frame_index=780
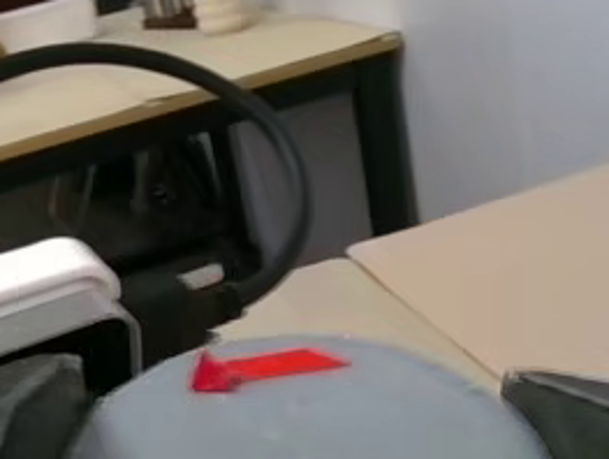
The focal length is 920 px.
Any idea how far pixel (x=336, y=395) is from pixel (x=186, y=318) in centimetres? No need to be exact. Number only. 10
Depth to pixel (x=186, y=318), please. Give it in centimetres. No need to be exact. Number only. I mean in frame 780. 19
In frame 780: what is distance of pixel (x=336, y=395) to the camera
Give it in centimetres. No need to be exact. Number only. 10
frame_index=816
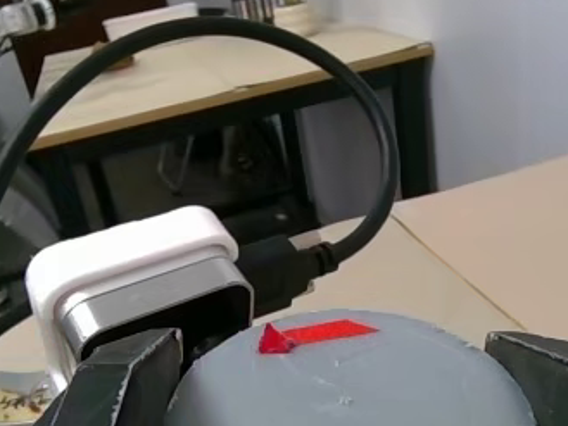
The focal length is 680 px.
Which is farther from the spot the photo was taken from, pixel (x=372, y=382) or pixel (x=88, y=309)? pixel (x=88, y=309)
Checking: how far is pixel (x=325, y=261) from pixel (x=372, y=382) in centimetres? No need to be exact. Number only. 9
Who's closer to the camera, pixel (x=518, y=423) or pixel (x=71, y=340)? pixel (x=518, y=423)
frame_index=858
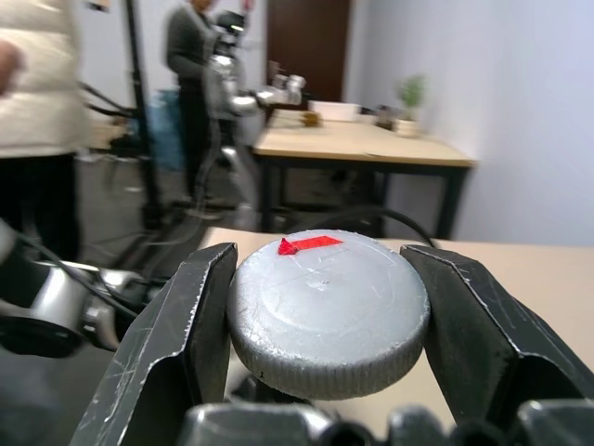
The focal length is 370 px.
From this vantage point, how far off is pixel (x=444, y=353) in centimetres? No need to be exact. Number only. 8
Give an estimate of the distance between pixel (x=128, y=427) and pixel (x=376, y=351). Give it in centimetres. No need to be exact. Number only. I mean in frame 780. 3
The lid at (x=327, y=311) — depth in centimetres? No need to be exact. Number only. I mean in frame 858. 8
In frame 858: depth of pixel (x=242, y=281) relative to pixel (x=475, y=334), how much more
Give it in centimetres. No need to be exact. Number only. 2
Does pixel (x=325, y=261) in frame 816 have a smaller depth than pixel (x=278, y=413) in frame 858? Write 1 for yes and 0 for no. 0
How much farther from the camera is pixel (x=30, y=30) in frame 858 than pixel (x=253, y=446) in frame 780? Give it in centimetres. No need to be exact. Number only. 81
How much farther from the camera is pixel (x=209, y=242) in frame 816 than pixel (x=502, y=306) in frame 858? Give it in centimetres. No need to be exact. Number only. 9
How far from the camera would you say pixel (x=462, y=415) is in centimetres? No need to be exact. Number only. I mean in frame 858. 7
